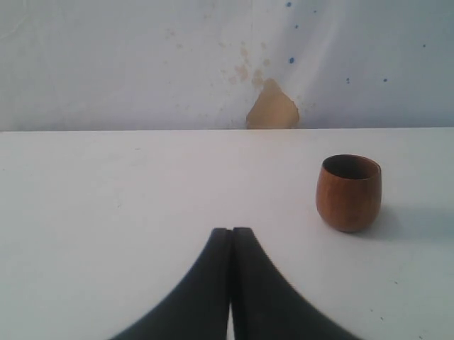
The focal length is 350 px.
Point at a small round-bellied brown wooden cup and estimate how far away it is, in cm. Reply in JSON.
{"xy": [349, 185], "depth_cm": 37.1}
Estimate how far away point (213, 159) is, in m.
0.599
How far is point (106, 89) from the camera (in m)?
0.747
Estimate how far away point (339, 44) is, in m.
0.692
